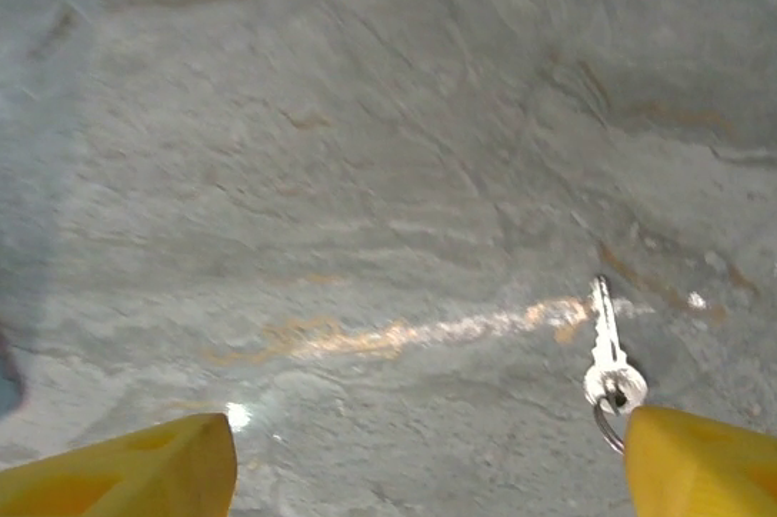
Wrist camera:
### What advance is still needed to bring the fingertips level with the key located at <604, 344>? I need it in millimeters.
54 millimeters.

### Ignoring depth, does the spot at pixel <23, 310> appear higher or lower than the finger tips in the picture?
Higher.

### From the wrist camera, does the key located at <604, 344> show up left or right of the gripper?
Right.

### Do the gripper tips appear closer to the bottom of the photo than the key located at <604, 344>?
Yes.

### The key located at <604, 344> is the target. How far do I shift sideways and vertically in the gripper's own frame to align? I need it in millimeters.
Right by 48 millimeters and down by 21 millimeters.

